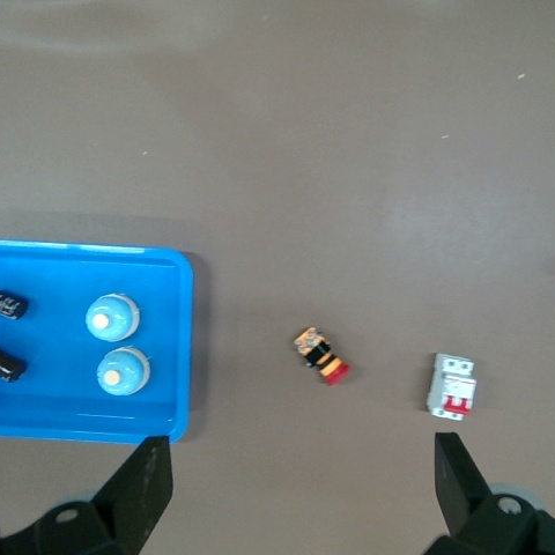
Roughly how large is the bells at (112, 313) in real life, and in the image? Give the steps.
Actual size ≈ 6.3 cm
Endpoints: (112, 294), (112, 341)
Size in the image = 341 − 294 = 47 px
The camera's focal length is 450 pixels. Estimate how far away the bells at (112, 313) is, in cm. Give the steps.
Distance = focal length × actual size / size in the image = 450 × 6.3 / 47 = 60.3 cm
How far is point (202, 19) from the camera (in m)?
0.595
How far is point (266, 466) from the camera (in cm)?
62.2
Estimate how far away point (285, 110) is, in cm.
59.8
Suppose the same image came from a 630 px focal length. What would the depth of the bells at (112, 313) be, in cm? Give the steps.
Distance = focal length × actual size / size in the image = 630 × 6.3 / 47 = 84.4 cm
